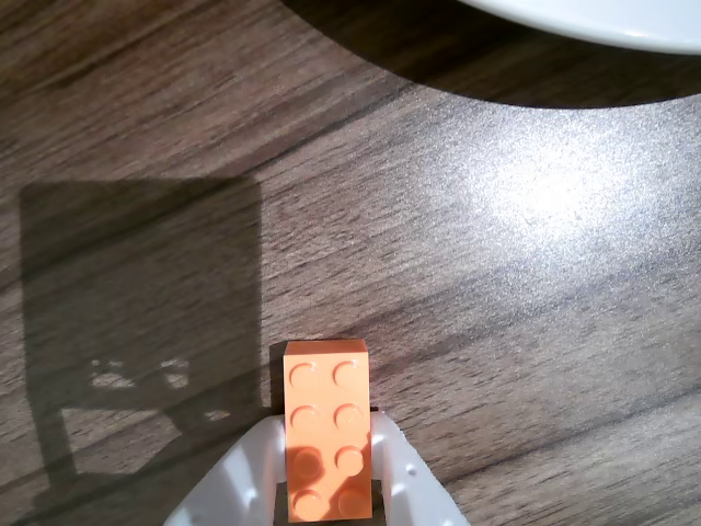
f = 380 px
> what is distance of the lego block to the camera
About 8.5 cm
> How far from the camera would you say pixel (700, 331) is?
About 8.4 cm
